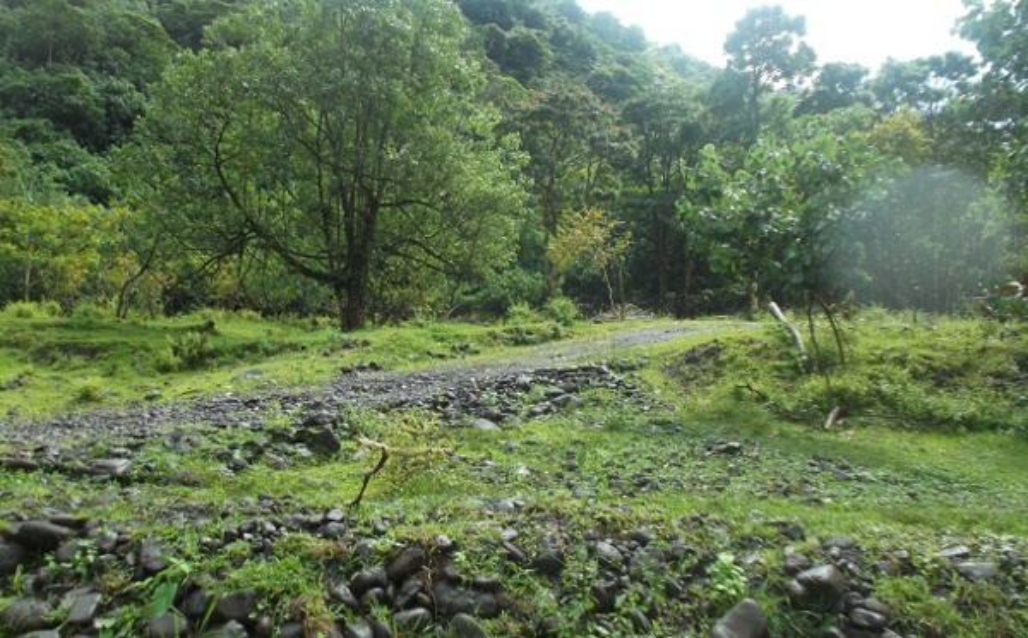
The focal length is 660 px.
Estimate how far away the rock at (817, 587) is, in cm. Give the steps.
Opposite edges: (795, 581), (846, 581)
Real size ≈ 29.3 cm
Size in pixels = 846 - 795 = 51 px
Depth = focal length * real size / size in pixels = 660 * 29.3 / 51 = 379.2 cm
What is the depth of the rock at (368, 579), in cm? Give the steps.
Opposite edges: (349, 587), (387, 573)
Real size ≈ 22.5 cm
Size in pixels = sqrt((387 - 349)^2 + (587 - 573)^2) = 40 px
Depth = focal length * real size / size in pixels = 660 * 22.5 / 40 = 371.2 cm
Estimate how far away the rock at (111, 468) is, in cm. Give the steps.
Opposite edges: (91, 467), (132, 466)
Real size ≈ 33.0 cm
Size in pixels = sqrt((132 - 91)^2 + (467 - 466)^2) = 41 px
Depth = focal length * real size / size in pixels = 660 * 33.0 / 41 = 531.2 cm
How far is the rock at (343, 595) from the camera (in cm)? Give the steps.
Opposite edges: (330, 583), (357, 608)
Real size ≈ 19.9 cm
Size in pixels = sqrt((357 - 330)^2 + (608 - 583)^2) = 37 px
Depth = focal length * real size / size in pixels = 660 * 19.9 / 37 = 355.0 cm
